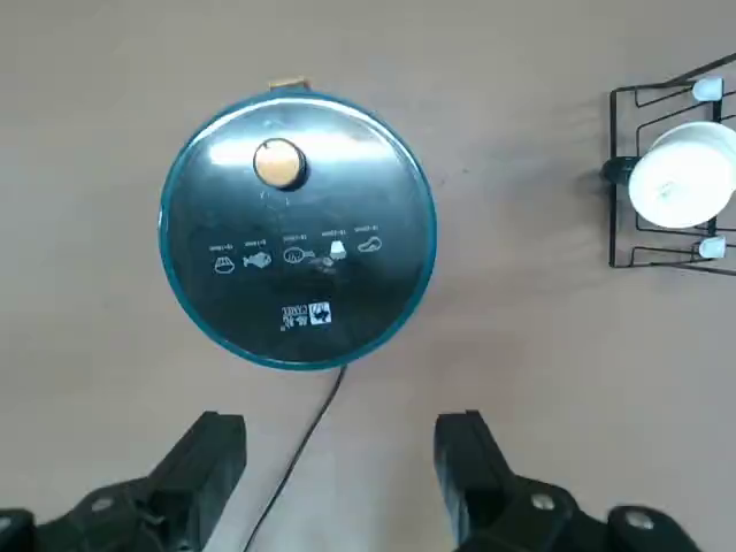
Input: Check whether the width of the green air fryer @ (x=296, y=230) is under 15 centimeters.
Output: no
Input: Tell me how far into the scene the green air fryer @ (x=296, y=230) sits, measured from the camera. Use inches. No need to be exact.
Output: 13 inches
